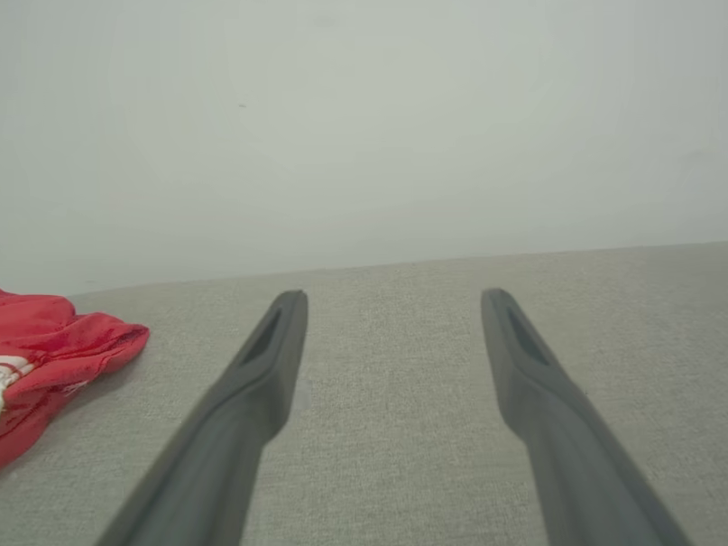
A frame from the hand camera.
Tell me if the spot at pixel (140, 330) is beyond 50 centimetres from the camera. no
Estimate how far the spot at pixel (330, 132) lies from the spot at pixel (29, 485) in the physical scene. Say it as you would aloud. forty-seven centimetres
Of the spot at pixel (29, 485) and the spot at pixel (603, 172), which is a longer way from the camera? the spot at pixel (603, 172)
So which is further, the spot at pixel (303, 83) or the spot at pixel (563, 291)? the spot at pixel (303, 83)
Distance of the spot at pixel (330, 132) from the lens? Say it as you would aloud. fifty-eight centimetres
Please report the distance between the lens and the spot at pixel (383, 34). Say it as you would aloud. fifty-three centimetres
